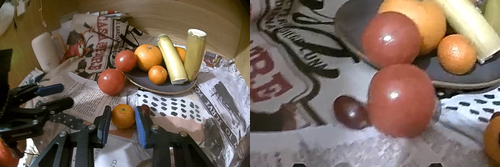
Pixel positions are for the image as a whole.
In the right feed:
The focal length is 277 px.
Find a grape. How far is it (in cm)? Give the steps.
Location: (350, 111)
Opposite edges: (333, 102), (369, 124)
Apparent size = sqrt((369 - 333)^2 + (124 - 102)^2) = 42 px
Real size ≈ 2.9 cm
Depth = focal length * real size / apparent size = 277 * 2.9 / 42 = 19.1 cm
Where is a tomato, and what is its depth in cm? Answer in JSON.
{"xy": [401, 100], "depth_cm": 16.8}
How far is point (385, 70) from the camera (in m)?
0.180
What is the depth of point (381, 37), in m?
0.198
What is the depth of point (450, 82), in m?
0.211
